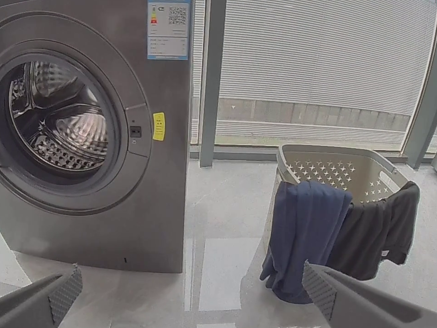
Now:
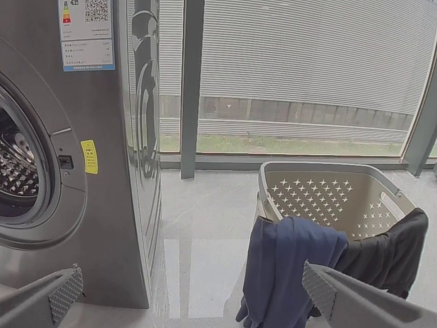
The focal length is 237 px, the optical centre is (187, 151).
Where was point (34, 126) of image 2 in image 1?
[112, 102]
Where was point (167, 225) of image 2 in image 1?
[192, 205]
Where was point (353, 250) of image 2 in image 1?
[357, 209]
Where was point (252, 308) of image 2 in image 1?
[277, 259]
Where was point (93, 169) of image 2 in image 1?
[160, 137]
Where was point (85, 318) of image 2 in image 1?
[124, 284]
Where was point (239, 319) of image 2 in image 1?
[263, 278]
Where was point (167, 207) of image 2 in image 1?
[190, 191]
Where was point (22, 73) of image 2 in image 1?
[108, 59]
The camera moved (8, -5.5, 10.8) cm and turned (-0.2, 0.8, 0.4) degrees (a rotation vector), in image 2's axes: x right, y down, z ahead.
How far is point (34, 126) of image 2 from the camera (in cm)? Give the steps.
In image 1: (112, 102)
Lens distortion: too large to triangulate
Estimated depth ≈ 31.2 cm
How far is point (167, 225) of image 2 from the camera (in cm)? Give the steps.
In image 1: (192, 205)
Lens distortion: small
Corrected for the turn = (192, 205) rotated by (0.2, -0.8, -0.4) degrees = (189, 204)
Parallax in x = 189 - 167 = 22 px
Pixels from centre = 189 - 187 = 2 px
Depth = (focal length · move right - pixels from centre · move ahead) / parallax = (237 · 8 - 2 · 10.8) / 22 = (1896 - 21.6) / 22 = 1874.4 / 22 = 85.2 cm
